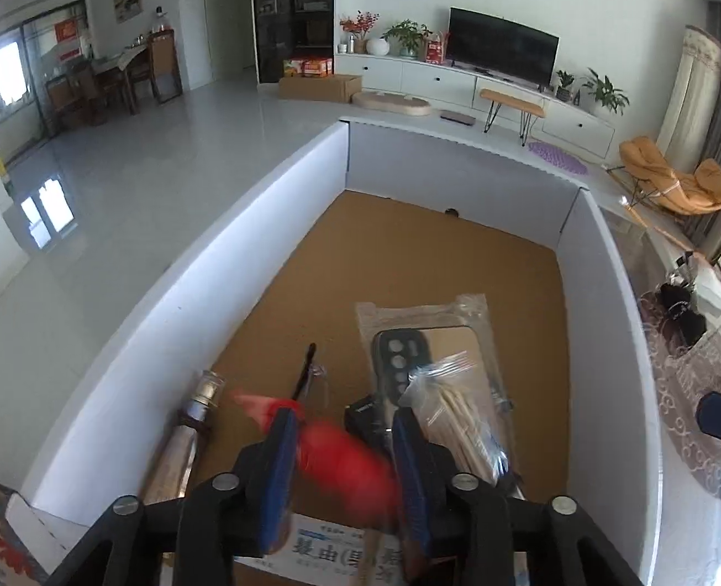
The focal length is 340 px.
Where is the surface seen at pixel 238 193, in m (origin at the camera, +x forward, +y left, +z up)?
(1.586, 0.600, 0.514)

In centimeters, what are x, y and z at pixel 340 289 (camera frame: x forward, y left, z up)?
(32.0, 1.9, 0.3)

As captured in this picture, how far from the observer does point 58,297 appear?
1.09 metres

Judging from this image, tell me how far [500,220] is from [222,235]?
0.31 m

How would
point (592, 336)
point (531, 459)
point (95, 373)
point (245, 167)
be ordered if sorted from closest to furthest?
point (95, 373), point (531, 459), point (592, 336), point (245, 167)

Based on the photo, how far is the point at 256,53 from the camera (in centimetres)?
269.7

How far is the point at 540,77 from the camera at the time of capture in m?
2.17

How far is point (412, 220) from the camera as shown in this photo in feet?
1.31

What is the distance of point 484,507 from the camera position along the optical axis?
0.06 metres

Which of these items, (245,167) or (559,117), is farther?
(559,117)

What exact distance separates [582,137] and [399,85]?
1.61m

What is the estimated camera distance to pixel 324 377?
25.3cm

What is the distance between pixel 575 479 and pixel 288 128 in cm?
243.4

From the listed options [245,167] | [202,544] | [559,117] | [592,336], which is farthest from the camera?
[559,117]

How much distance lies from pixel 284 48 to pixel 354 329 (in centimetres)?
342.0

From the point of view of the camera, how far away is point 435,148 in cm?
35.4

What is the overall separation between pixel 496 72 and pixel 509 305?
2.97m

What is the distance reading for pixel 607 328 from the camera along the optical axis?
8.72 inches

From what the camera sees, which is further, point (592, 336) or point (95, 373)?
point (592, 336)

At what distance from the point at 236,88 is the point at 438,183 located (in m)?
3.68

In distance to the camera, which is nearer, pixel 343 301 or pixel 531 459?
pixel 531 459

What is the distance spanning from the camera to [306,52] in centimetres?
259.4

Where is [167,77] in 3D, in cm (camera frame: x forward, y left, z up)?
(288.9, 214.5, 258.5)
